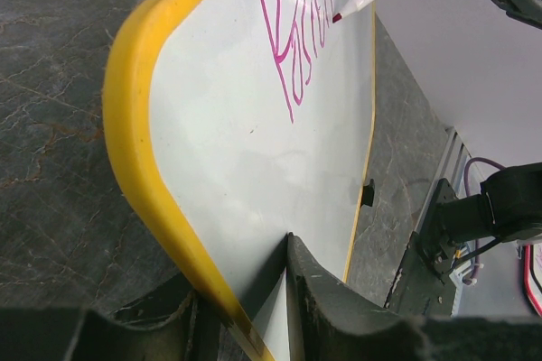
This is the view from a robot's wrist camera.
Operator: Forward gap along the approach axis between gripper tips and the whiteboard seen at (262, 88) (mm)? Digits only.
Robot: 15
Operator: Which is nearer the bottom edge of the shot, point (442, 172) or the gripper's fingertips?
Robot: the gripper's fingertips
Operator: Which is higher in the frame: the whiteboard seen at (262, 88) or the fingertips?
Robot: the whiteboard seen at (262, 88)
